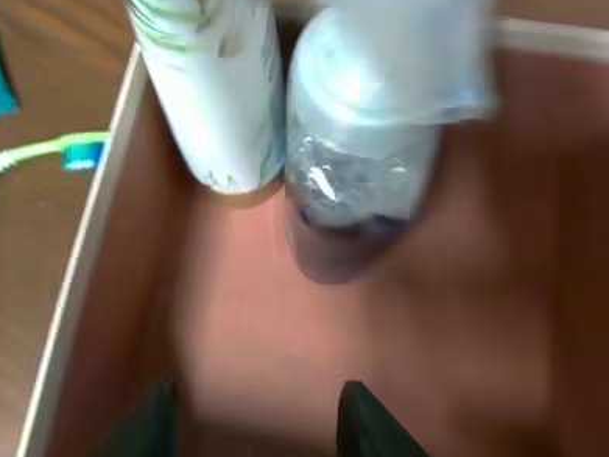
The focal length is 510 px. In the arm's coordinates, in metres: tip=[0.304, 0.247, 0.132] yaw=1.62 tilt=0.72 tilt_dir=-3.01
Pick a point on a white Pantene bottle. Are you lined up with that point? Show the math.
White Pantene bottle: pixel (231, 139)
Where the gripper would land if lowered straight down: (279, 402)
Offset right in the image ≈ -0.013 m
Offset up in the image ≈ 0.087 m
Image right, in the arm's axes = (cos(yaw), sin(yaw)) = (cos(1.62), sin(1.62)) = (-0.049, 0.999)
Image up, in the arm's axes = (-sin(yaw), cos(yaw)) = (-0.999, -0.049)
Move = offset right × image right + offset up × image up = -0.013 × (-0.049, 0.999) + 0.087 × (-0.999, -0.049) = (-0.086, -0.017) m
Target = tip + move = (0.304, 0.247) + (-0.086, -0.017) = (0.218, 0.230) m
Length of the move = √((-0.086)² + (-0.017)²) = 0.088 m
Lined up (within 0.02 m)? 0.088 ≥ 0.02, so no
